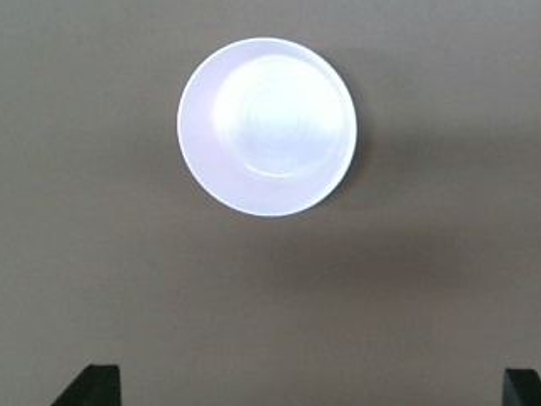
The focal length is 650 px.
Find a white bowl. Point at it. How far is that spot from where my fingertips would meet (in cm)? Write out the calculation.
Where the fingertips would meet: at (315, 380), depth ≈ 16.4 cm
White bowl: at (267, 127), depth ≈ 47.5 cm
Ahead = object depth − fingertip depth = 47.5 − 16.4 = 31.1 cm
Right of the fingertips ≈ -5.4 cm
Down from the fingertips ≈ -6.8 cm
Distance = √(ahead² + right² + down²) = √(31.1² + (-5.4)² + (-6.8)²) = 32.3 cm
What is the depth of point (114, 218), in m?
0.495
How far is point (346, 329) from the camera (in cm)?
50.0
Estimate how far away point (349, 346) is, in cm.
50.3
